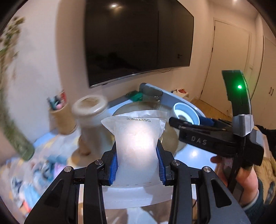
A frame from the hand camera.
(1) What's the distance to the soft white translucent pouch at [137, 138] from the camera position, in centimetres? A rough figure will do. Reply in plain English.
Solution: The depth of the soft white translucent pouch at [137, 138] is 12 cm.
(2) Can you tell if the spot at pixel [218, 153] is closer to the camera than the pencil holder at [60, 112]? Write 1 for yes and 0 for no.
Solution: 1
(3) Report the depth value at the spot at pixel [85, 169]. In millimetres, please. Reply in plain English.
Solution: The spot at pixel [85, 169] appears at a camera distance of 66 mm.
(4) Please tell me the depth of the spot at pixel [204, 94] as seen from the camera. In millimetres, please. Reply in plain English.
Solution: The spot at pixel [204, 94] appears at a camera distance of 2091 mm.
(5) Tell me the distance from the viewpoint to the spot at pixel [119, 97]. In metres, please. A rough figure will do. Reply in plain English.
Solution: Relative to the camera, the spot at pixel [119, 97] sits at a depth of 0.61 m.
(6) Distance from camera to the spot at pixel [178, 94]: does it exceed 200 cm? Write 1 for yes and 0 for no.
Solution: 0
